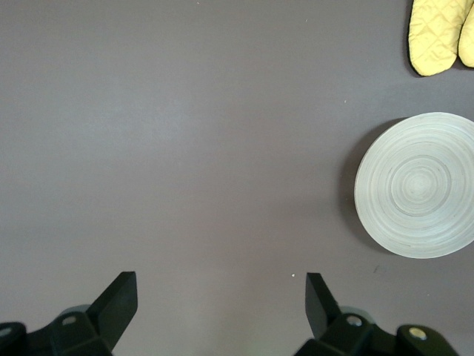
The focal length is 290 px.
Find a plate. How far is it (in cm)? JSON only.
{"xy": [413, 190], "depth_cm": 60.1}
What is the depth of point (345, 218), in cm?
62.6
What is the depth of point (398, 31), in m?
0.569
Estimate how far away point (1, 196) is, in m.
0.622
